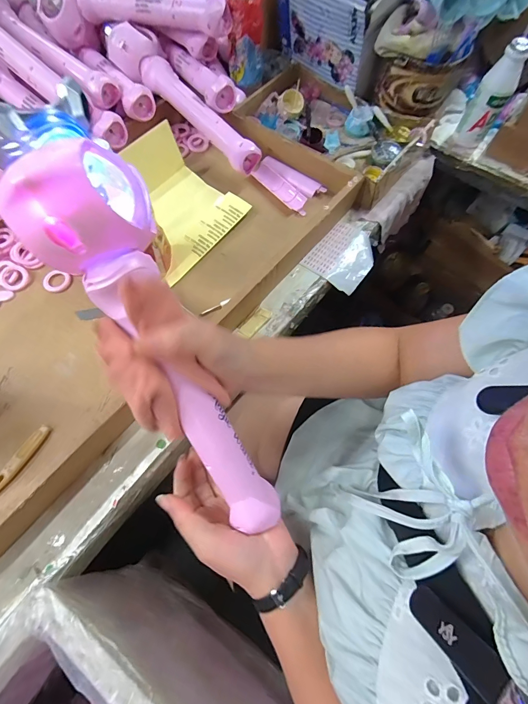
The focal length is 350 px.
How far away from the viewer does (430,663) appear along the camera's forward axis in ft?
0.661

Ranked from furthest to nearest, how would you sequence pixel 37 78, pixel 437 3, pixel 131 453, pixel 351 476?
pixel 437 3 → pixel 37 78 → pixel 131 453 → pixel 351 476

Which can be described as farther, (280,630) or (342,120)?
(342,120)

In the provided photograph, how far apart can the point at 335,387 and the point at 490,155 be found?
0.541m

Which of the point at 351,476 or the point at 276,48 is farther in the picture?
the point at 276,48

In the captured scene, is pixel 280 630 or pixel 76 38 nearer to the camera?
pixel 280 630

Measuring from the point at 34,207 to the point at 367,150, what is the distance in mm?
579

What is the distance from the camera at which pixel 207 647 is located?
1.534ft

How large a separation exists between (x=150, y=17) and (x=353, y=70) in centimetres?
34.2

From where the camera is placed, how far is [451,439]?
0.812 feet

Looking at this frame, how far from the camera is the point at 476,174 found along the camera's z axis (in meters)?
0.624

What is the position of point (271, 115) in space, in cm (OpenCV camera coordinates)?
(1.3, -42.0, 60.1)

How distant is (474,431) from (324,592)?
0.170 meters

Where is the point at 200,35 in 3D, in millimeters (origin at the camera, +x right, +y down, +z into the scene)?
(-101, -503, 529)

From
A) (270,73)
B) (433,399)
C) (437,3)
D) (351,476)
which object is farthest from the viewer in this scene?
(270,73)

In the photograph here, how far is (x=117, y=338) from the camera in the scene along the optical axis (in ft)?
0.797

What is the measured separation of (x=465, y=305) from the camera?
916 millimetres

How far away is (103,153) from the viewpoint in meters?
0.213

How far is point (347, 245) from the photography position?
20.98 inches

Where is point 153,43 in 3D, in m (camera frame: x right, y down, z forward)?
(-0.182, -0.509, 0.547)

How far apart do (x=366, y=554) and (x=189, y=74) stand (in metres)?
0.714

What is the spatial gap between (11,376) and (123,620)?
1.009 ft

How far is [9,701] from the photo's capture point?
374mm
